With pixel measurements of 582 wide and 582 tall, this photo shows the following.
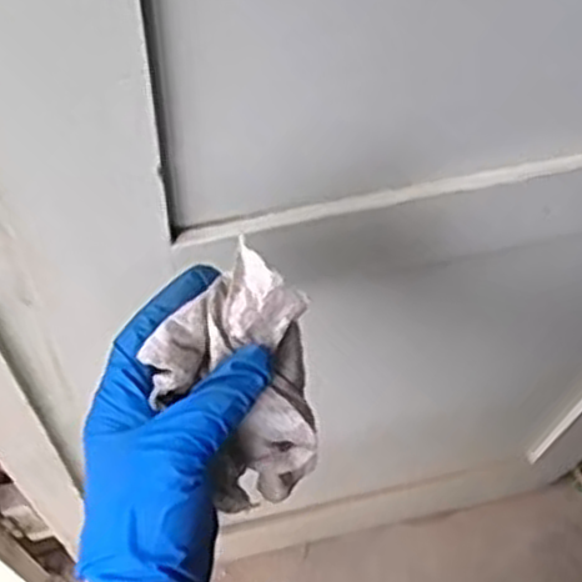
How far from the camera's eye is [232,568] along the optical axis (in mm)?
1377

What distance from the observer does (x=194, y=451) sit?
1.265 feet

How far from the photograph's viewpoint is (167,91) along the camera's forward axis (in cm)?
42.5

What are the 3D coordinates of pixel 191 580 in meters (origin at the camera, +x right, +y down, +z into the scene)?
(-0.042, 0.122, 0.391)

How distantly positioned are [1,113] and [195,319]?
11.8 cm

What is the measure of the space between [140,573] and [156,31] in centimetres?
21.7

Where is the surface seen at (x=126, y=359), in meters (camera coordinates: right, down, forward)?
(-0.073, 0.031, 0.418)

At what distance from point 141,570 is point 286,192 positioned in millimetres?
242

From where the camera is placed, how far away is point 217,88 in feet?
1.458

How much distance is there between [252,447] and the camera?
0.434 meters

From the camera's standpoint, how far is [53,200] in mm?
466

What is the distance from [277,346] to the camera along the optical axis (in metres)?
0.421

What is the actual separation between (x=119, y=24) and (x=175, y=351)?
0.132 meters

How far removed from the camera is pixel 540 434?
3.923ft

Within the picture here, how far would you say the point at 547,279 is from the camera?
0.740 m

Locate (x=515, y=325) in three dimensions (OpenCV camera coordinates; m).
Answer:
(0.192, 0.032, 0.836)

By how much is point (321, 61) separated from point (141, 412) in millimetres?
185
